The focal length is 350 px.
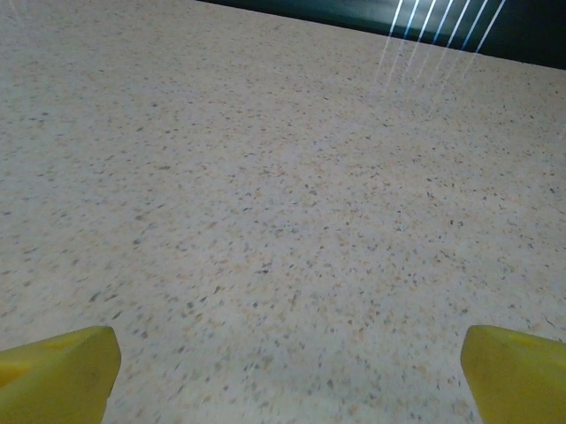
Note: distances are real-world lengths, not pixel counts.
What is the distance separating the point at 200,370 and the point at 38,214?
0.440 feet

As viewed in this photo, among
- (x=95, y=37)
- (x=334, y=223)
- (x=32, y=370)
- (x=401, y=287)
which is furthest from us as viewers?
(x=95, y=37)

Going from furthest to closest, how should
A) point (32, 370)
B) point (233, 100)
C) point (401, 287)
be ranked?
point (233, 100)
point (401, 287)
point (32, 370)

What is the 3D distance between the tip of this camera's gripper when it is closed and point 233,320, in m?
0.086

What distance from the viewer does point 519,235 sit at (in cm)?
22.9

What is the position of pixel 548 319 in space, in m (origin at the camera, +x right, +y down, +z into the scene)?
(0.148, 0.058, 0.191)

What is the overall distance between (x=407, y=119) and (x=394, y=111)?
1.4cm

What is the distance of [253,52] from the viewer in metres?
0.348

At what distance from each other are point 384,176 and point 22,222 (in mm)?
231

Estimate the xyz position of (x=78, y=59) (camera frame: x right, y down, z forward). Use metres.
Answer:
(-0.185, -0.140, 0.307)

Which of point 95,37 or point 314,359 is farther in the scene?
point 95,37

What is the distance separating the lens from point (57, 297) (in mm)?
170

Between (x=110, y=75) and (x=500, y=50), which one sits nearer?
(x=110, y=75)

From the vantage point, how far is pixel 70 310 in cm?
16.6

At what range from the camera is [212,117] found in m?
0.274

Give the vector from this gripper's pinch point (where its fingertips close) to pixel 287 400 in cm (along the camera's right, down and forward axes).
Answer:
(0.0, 4.7, 5.9)

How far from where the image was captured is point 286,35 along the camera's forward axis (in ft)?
1.248

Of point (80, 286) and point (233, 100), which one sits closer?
point (80, 286)

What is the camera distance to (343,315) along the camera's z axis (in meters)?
0.180

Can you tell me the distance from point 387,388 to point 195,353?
9.1 cm

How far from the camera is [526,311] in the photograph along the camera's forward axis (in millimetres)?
193

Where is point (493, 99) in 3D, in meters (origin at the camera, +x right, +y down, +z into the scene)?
(0.209, -0.116, 0.342)

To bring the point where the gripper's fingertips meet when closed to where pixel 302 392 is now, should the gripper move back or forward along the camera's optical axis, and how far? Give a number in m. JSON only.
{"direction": "forward", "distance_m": 0.062}

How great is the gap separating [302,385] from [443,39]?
0.442 metres

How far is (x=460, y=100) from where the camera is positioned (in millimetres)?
334

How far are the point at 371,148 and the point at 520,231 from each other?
11.7cm

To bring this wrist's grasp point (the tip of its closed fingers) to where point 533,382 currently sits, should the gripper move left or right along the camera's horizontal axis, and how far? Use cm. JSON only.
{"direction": "right", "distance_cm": 4.8}
